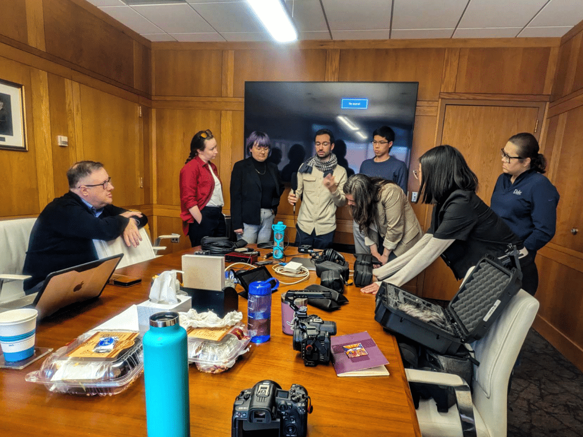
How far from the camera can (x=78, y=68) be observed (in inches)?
118

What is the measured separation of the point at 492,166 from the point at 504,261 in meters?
2.66

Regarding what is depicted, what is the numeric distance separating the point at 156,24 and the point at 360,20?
6.85 feet

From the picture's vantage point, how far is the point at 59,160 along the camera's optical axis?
2.88 meters

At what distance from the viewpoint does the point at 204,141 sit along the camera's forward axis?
2.94 metres

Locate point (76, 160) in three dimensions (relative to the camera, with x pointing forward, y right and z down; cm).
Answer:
(303, -201, -54)

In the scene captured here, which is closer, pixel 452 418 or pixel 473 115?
pixel 452 418

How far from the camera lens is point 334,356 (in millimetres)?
959

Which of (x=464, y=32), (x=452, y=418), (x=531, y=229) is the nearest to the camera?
(x=452, y=418)

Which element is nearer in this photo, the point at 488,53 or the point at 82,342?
the point at 82,342

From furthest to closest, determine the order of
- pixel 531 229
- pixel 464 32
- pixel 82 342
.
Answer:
pixel 464 32 → pixel 531 229 → pixel 82 342

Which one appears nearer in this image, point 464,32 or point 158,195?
point 464,32

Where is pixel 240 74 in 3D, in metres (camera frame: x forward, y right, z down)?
(3.76, -0.59, -1.67)

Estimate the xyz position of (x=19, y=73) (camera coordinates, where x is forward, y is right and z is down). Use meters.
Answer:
(2.51, -2.10, -1.12)

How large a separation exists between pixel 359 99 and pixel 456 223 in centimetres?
232

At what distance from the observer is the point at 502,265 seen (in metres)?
1.17

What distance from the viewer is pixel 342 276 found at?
5.35 ft

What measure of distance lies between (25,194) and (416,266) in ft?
9.85

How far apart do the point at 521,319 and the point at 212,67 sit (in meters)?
3.86

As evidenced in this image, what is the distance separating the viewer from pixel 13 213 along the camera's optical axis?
257cm

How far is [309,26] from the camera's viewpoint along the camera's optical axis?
127 inches

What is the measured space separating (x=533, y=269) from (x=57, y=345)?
241cm

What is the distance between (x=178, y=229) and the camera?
13.7 feet
